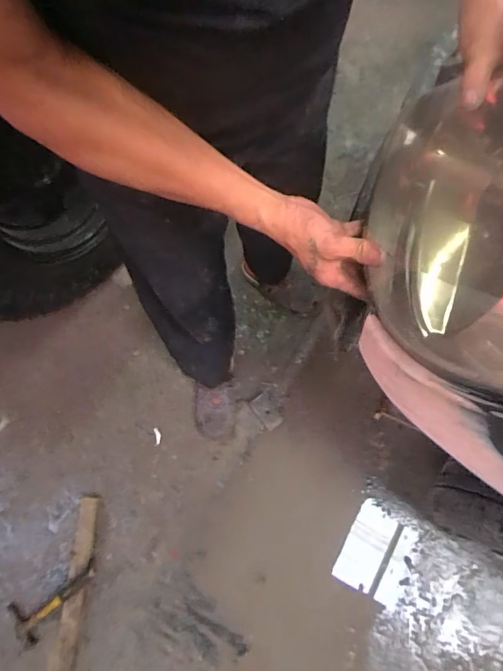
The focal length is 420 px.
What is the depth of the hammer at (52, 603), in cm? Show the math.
Opposite edges: (8, 608), (95, 559)
True span across the view ≈ 23.7 cm
Span in pixels = √((95 − 8)² + (608 − 559)²) = 100 px
Distance from the camera = focal length × true span ÷ span in pixels = 420 × 23.7 ÷ 100 = 99.5 cm
